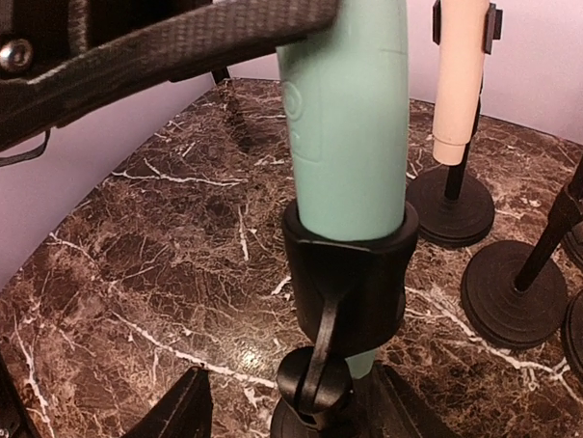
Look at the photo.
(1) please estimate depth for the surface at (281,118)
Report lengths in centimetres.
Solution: 54.1 centimetres.
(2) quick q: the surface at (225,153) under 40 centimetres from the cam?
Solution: No.
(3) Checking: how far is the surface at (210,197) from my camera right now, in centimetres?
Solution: 44.0 centimetres.
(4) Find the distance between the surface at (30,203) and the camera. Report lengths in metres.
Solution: 0.456 metres.
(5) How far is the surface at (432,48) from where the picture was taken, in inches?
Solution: 17.8 inches.
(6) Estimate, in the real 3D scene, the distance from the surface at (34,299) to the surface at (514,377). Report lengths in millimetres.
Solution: 595 millimetres.
